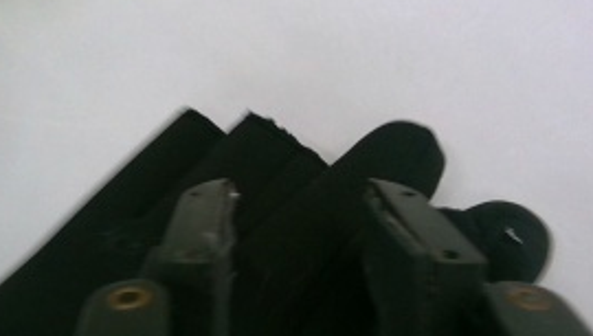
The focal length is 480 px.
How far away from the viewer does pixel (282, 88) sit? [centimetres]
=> It's 18.9 cm away.
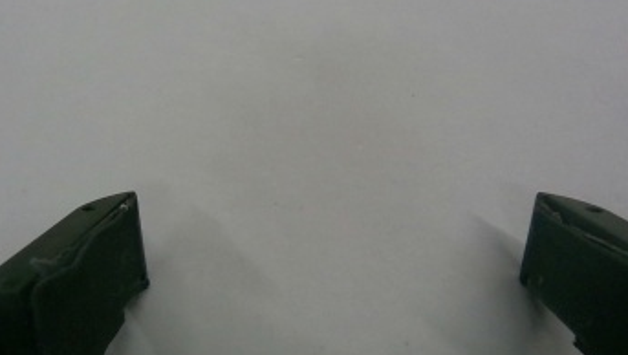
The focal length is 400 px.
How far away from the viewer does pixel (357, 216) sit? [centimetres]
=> It's 10.8 cm away.
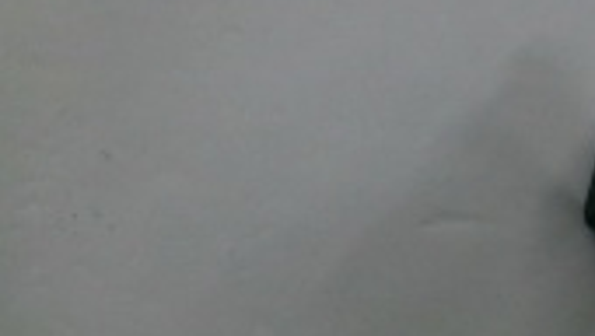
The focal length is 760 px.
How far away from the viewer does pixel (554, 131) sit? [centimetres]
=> It's 11.1 cm away.
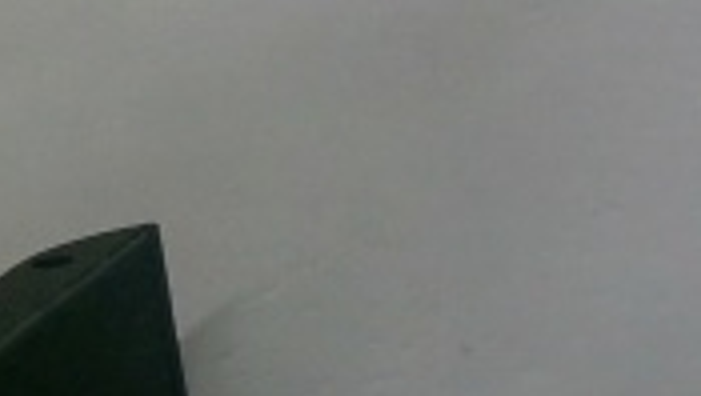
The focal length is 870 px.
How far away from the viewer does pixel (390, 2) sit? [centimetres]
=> It's 12.6 cm away.
